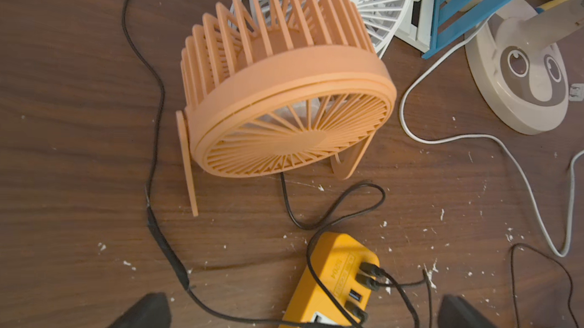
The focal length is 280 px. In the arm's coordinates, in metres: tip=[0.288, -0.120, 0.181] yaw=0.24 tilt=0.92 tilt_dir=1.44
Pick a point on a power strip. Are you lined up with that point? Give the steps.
Power strip: pixel (327, 260)
Where the gripper would land if it went straight down: (218, 268)
Error right in the image ≈ 0.084 m
Error up in the image ≈ 0.004 m
Image right, in the arm's axes = (cos(yaw), sin(yaw)) = (cos(0.24), sin(0.24)) = (0.971, 0.238)
Image up, in the arm's axes = (-sin(yaw), cos(yaw)) = (-0.238, 0.971)
Move = error right × image right + error up × image up = 0.084 × (0.971, 0.238) + 0.004 × (-0.238, 0.971) = (0.081, 0.024) m
New position = tip + move = (0.288, -0.120) + (0.081, 0.024) = (0.369, -0.096) m
Distance to move = √(0.081² + 0.024²) = 0.084 m
Lined up (within 0.02 m)? 0.084 ≥ 0.02, so no
